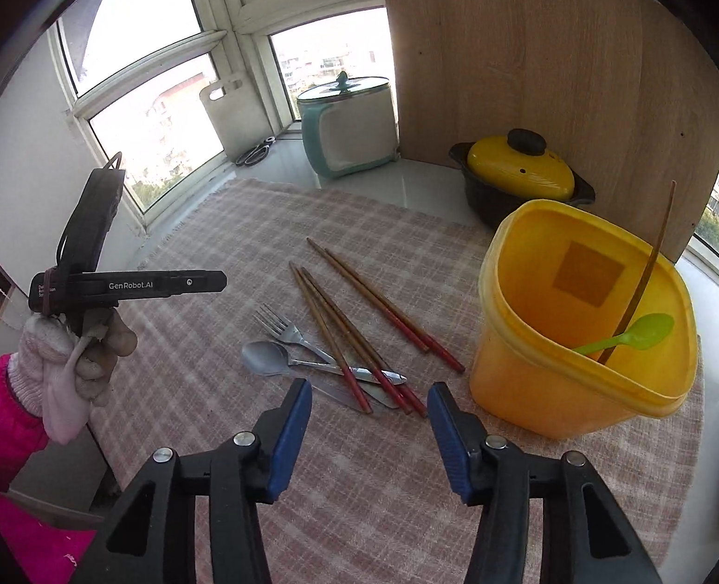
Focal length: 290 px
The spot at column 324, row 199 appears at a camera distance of 0.435 meters.
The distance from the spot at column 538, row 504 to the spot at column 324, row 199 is 0.471 meters.
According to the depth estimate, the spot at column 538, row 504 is 0.147 meters from the camera.
